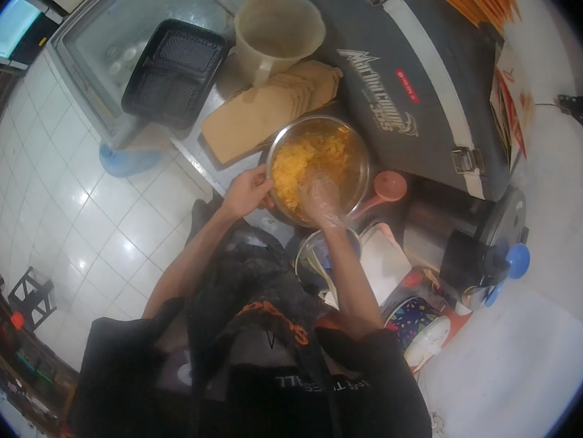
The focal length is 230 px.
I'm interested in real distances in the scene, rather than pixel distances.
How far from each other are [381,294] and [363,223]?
311 mm

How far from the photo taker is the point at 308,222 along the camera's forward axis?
1.554 ft

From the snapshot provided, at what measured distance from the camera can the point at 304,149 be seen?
0.501 meters

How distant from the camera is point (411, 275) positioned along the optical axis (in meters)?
0.748

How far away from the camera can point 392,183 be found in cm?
61.2

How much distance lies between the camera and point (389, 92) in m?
0.328

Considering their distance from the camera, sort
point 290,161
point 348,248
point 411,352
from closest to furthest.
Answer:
point 348,248 < point 290,161 < point 411,352

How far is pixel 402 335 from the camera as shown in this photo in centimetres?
69.8

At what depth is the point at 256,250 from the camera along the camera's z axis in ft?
1.655

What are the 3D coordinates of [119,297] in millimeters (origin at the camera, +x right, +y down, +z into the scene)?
(-1214, 572, 1172)

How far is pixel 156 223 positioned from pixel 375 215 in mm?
1218

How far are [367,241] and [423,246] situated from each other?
17.8 cm

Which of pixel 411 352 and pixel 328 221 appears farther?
pixel 411 352

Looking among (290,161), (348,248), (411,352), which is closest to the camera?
(348,248)

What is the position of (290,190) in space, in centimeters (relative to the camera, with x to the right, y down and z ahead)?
(-0.3, -6.7, 52.5)

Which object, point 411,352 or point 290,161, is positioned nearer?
point 290,161

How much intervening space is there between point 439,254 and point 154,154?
126.7 cm

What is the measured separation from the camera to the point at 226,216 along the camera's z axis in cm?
39.3

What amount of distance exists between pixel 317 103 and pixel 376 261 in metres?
0.524

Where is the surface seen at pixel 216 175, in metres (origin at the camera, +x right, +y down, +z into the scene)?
(-0.171, -0.098, 0.486)

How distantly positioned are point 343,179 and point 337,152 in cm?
7.8

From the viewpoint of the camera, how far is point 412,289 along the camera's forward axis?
80.5cm

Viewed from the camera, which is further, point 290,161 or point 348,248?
point 290,161
